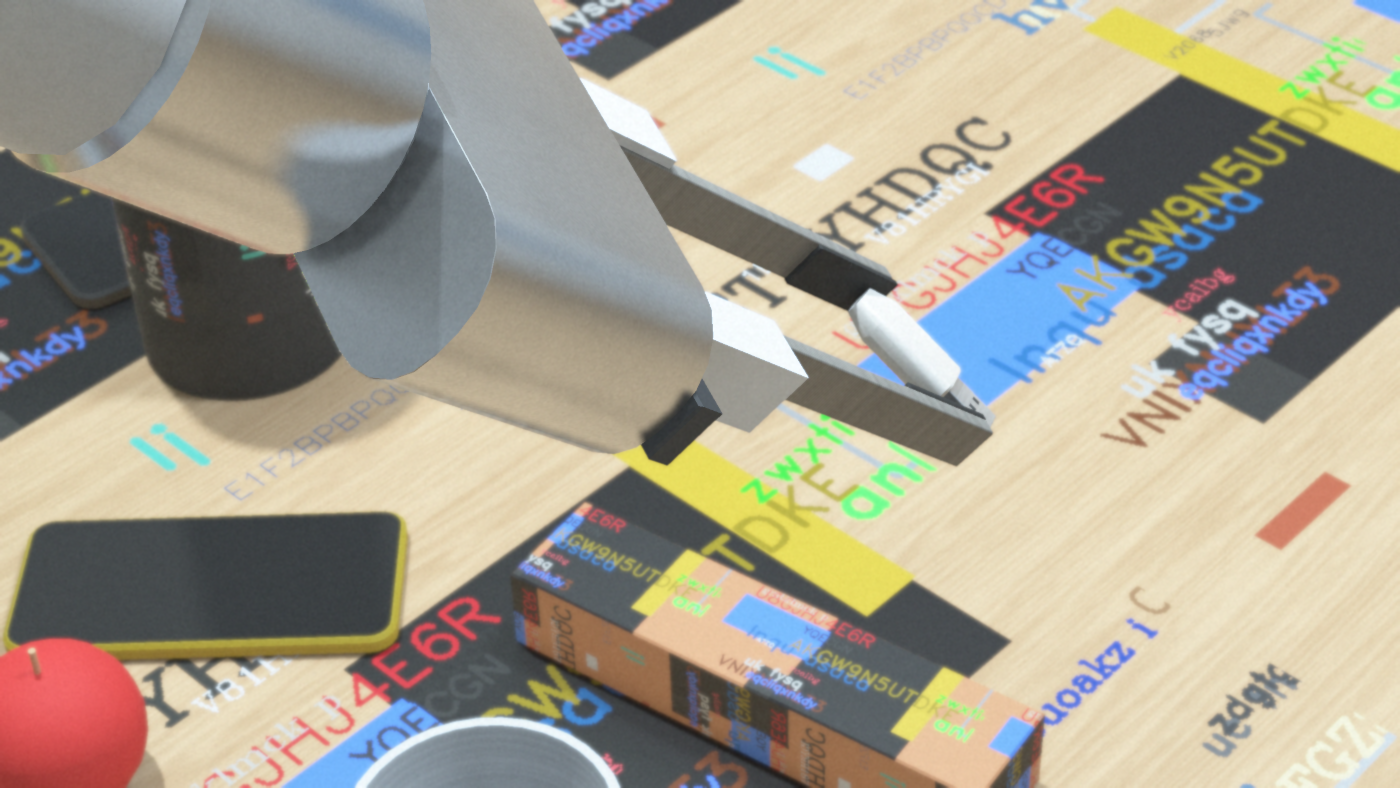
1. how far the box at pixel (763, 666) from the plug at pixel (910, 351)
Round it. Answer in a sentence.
The distance from the box at pixel (763, 666) to the plug at pixel (910, 351) is 38 centimetres.
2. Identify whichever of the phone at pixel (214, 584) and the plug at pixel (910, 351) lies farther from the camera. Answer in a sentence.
Of the two, the phone at pixel (214, 584) and the plug at pixel (910, 351), the farther is the phone.
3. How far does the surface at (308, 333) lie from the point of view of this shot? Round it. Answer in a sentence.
In camera coordinates, the surface at (308, 333) has a depth of 105 centimetres.
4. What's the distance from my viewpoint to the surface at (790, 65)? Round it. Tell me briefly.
The depth of the surface at (790, 65) is 123 centimetres.
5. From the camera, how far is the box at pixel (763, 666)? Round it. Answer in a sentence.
The range from the camera to the box at pixel (763, 666) is 88 centimetres.
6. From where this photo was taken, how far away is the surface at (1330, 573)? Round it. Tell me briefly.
The surface at (1330, 573) sits 96 centimetres from the camera.
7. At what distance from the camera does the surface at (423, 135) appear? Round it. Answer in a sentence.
The surface at (423, 135) appears at a camera distance of 39 centimetres.
